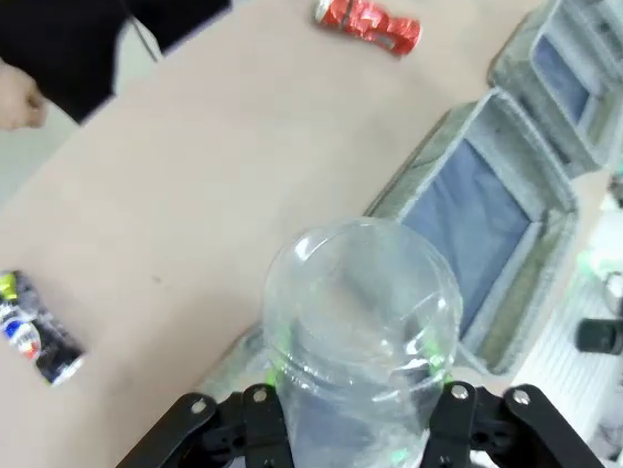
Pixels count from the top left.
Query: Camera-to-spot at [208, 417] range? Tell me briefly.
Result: 0.098 m, roughly.
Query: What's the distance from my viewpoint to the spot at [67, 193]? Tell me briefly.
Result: 0.344 m, roughly.
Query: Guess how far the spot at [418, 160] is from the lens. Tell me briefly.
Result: 0.428 m.
